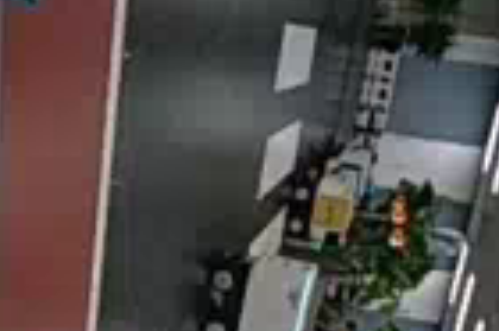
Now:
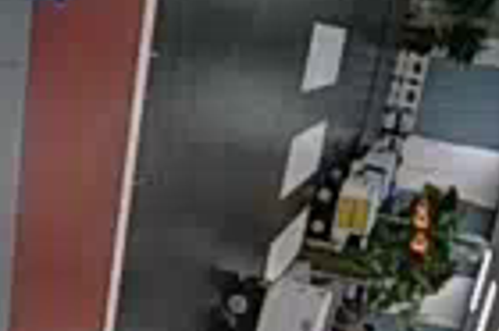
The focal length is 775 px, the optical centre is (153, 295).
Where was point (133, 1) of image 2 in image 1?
[103, 4]
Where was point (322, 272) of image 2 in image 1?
[302, 270]
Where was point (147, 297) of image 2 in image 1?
[129, 300]
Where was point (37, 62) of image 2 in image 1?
[9, 66]
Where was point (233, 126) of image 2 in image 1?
[208, 127]
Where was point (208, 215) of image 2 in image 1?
[186, 216]
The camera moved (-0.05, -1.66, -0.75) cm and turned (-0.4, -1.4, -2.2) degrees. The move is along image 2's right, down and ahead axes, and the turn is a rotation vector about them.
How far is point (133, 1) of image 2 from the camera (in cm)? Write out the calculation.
Same point in image 1: (103, 4)
Lens distortion: small
With the camera's turn undone = (103, 4) rotated by (0.4, 1.4, 2.2) degrees = (133, -3)
Disparity in y = -3 - 1 = -4 px, too small to triangulate
Estimated depth ≈ 274.2 cm
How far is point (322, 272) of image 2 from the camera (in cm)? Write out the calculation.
Same point in image 1: (302, 270)
Lens distortion: small
With the camera's turn undone = (302, 270) rotated by (0.4, 1.4, 2.2) degrees = (323, 271)
Disparity in x = 323 - 322 = 1 px, too small to triangulate
Estimated depth ≈ 877.7 cm
